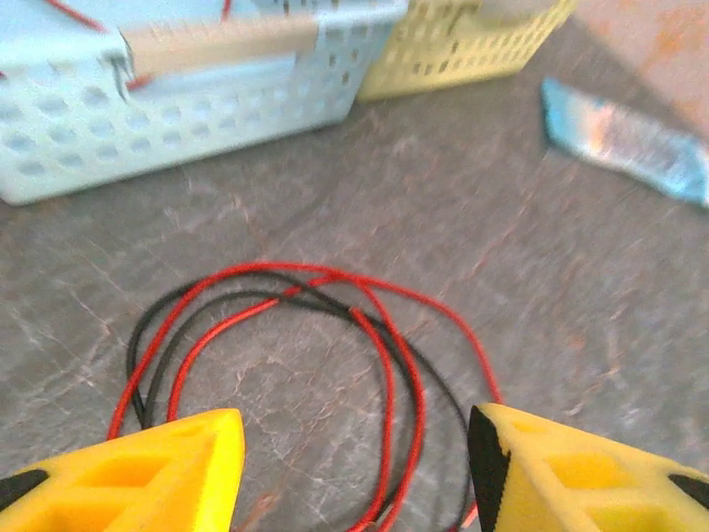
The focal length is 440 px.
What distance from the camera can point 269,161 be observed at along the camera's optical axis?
0.252m

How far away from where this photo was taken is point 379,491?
0.580ft

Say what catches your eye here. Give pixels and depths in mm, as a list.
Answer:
- blue packet (632, 137): 373 mm

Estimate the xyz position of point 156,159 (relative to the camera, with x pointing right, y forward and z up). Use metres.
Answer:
(-0.095, 0.214, 0.053)

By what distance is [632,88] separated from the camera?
0.452 m

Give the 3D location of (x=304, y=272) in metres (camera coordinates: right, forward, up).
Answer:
(-0.023, 0.221, -0.003)

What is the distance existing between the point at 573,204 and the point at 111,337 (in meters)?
0.306

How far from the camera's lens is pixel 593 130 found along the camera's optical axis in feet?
1.199

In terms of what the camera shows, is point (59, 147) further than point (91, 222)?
No

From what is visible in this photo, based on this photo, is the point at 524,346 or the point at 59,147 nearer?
the point at 59,147

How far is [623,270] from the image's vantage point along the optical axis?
297 mm

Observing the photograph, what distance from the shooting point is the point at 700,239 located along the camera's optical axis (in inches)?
13.57

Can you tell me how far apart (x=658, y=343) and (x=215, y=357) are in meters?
0.266

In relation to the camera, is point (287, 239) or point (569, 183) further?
point (569, 183)

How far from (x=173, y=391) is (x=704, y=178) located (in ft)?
1.447

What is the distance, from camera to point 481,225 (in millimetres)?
278

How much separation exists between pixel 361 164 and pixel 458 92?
0.133m

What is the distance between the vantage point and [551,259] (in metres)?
0.281
